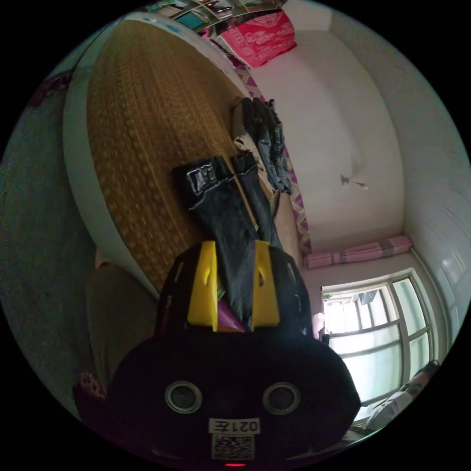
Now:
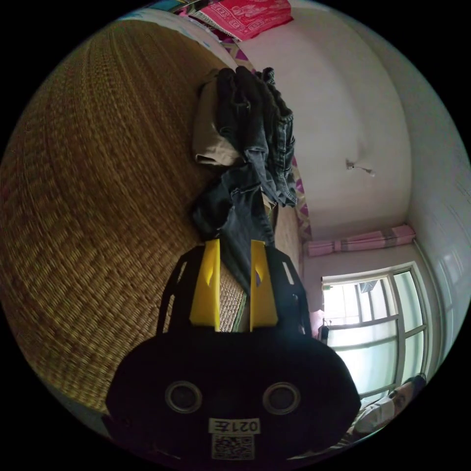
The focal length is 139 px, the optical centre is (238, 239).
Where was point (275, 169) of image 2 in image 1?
[274, 156]
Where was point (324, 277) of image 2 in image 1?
[323, 287]
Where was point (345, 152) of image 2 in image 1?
[340, 169]
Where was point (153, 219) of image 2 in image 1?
[219, 151]
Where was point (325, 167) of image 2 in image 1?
[322, 184]
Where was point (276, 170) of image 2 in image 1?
[275, 156]
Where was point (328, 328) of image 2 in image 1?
[329, 336]
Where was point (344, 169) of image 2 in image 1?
[339, 185]
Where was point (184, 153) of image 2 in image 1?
[229, 137]
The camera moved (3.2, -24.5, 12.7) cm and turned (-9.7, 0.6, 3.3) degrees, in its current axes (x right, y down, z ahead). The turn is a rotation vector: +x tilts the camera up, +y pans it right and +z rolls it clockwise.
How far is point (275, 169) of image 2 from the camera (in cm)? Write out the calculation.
In image 1: (274, 156)
Lens distortion: too large to triangulate
Depth by eye ≈ 29.0 cm
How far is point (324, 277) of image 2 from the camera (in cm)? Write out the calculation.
In image 1: (323, 287)
Lens distortion: too large to triangulate
Depth by eye ≈ 189.6 cm
